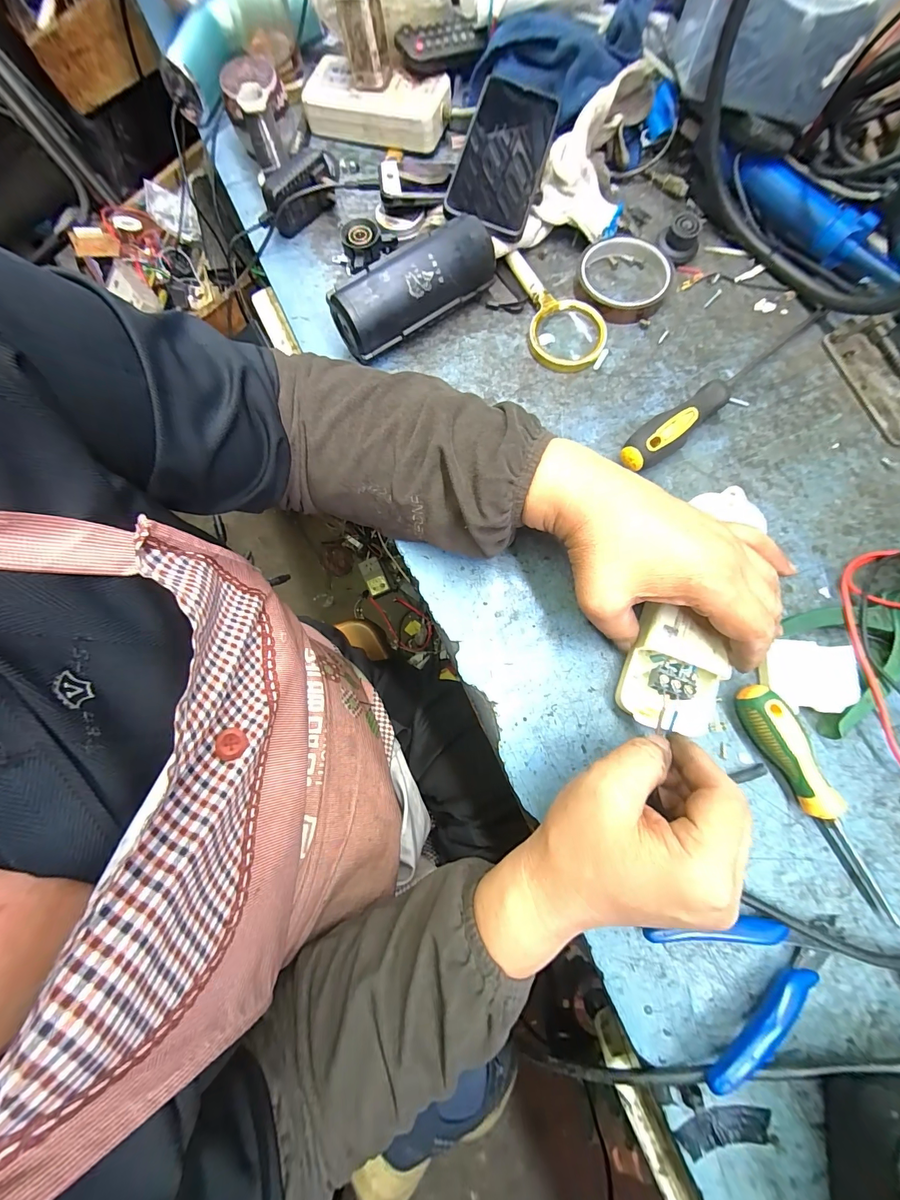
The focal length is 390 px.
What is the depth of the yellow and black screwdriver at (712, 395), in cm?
33.7
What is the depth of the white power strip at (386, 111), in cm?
42.2
